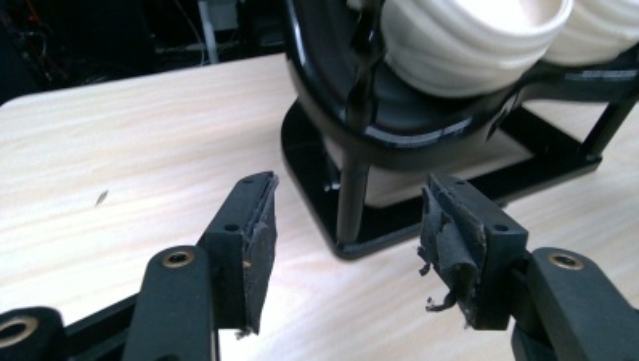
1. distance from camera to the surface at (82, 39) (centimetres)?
About 153.3 centimetres
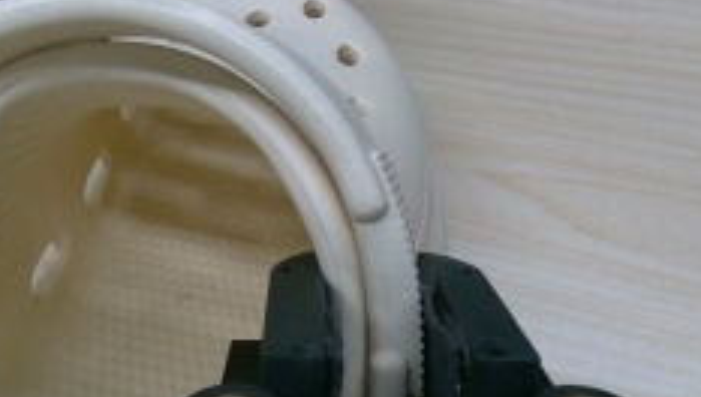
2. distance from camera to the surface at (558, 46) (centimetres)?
About 28.0 centimetres
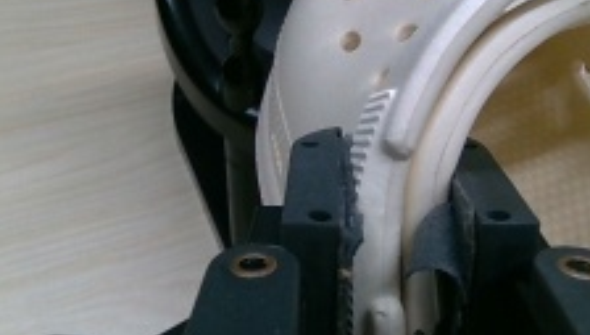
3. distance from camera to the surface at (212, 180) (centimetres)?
About 32.4 centimetres
